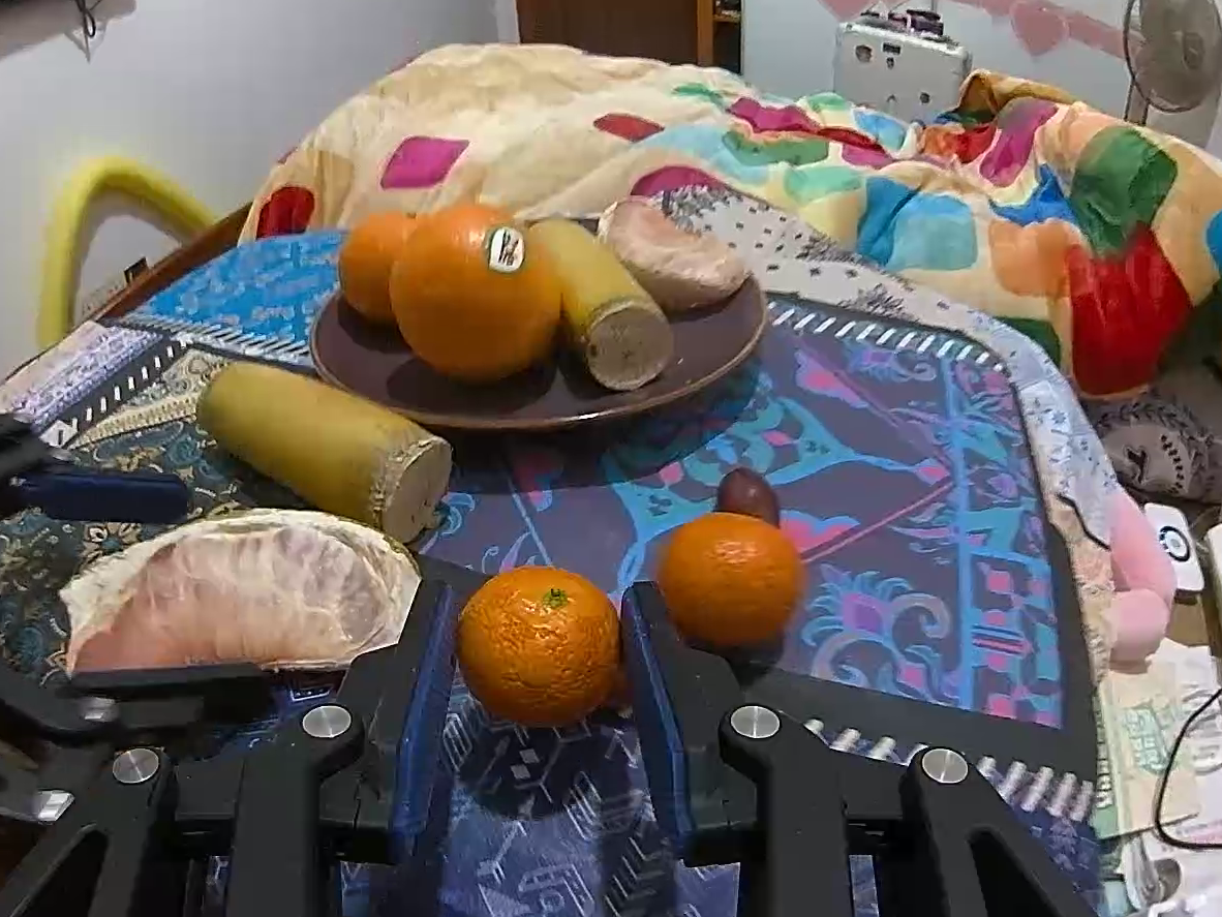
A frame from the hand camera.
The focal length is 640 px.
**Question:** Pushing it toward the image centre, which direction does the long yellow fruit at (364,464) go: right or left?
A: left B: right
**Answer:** B

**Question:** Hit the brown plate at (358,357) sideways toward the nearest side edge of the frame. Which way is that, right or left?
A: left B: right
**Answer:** A

